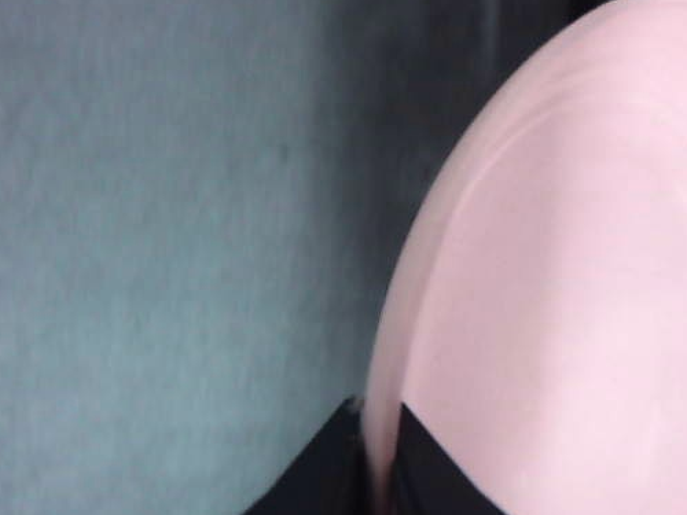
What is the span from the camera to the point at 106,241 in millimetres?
324

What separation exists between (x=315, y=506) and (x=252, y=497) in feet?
0.864

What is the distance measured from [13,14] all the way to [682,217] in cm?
31.9

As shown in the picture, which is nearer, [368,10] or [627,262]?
[627,262]

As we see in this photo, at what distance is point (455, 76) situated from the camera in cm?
32.0

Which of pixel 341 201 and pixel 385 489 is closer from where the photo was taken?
pixel 385 489

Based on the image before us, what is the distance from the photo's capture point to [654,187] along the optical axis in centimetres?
15.7

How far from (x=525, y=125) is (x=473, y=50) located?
0.657 feet

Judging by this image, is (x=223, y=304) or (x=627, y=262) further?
(x=223, y=304)

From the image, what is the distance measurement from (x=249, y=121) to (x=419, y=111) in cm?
8.7

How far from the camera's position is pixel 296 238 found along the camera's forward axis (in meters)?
0.323

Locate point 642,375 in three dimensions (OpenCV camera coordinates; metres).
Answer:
(0.078, 0.031, 0.159)

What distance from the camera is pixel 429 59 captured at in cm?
32.0

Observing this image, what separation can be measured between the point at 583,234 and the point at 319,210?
0.189 metres

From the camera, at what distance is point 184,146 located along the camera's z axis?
12.70 inches

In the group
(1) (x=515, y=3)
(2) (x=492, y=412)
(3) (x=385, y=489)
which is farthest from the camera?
(1) (x=515, y=3)

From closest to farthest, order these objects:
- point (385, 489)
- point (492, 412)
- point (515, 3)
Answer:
1. point (385, 489)
2. point (492, 412)
3. point (515, 3)

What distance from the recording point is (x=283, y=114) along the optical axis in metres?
0.322

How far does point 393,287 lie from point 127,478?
0.914ft

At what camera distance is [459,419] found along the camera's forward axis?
0.439 feet

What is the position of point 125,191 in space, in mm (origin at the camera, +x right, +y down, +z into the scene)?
(-110, -33, 323)

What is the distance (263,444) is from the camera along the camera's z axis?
1.068 ft

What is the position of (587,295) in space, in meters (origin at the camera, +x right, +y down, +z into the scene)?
(0.060, 0.009, 0.151)
